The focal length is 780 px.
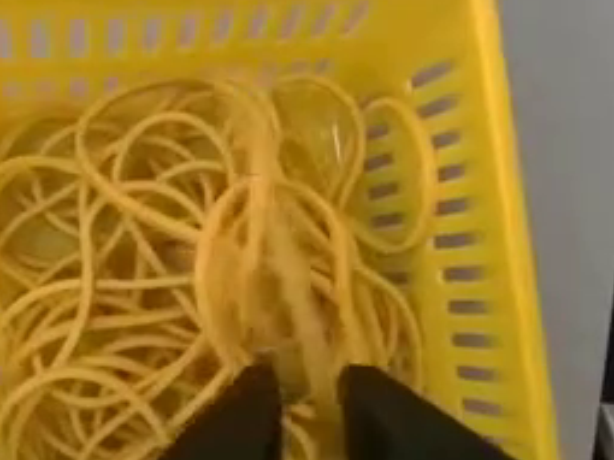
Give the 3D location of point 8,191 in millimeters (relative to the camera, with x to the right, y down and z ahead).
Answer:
(-67, -9, 170)

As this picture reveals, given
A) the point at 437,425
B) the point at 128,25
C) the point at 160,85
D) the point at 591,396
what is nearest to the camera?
the point at 437,425

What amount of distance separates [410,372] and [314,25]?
0.265 ft

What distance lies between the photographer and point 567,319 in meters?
0.23

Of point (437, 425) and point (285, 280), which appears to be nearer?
point (437, 425)

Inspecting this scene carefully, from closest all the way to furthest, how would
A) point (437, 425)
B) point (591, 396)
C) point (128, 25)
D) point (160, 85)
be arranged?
point (437, 425), point (128, 25), point (160, 85), point (591, 396)

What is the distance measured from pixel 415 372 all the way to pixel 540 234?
70mm

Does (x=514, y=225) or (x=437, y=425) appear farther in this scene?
(x=514, y=225)

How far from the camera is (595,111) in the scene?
0.778ft

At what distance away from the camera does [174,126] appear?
171 millimetres

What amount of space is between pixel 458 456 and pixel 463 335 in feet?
0.32

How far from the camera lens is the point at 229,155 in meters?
0.17

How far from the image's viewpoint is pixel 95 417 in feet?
0.52

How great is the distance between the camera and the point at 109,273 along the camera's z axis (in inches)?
6.47

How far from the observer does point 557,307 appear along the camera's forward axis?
229 mm

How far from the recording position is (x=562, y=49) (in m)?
0.23

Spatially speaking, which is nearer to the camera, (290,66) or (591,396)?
(290,66)

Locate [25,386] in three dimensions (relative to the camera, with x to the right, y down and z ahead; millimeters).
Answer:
(-58, 32, 154)

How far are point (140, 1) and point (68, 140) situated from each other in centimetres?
4.4

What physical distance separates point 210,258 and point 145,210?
0.02m

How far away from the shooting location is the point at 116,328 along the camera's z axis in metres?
0.16

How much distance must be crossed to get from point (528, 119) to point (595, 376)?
7.7 cm

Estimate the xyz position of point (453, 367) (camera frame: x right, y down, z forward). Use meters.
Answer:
(0.032, 0.031, 0.175)
